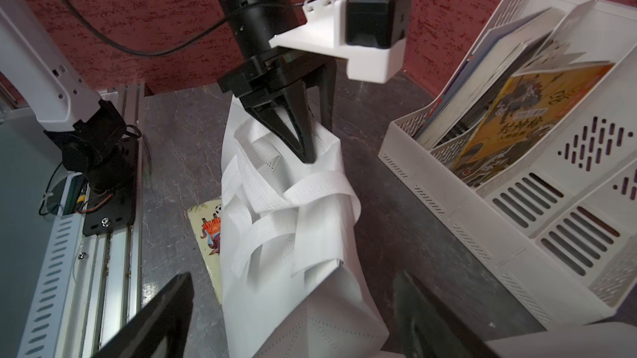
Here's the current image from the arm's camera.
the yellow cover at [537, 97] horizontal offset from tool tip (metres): 0.324 right
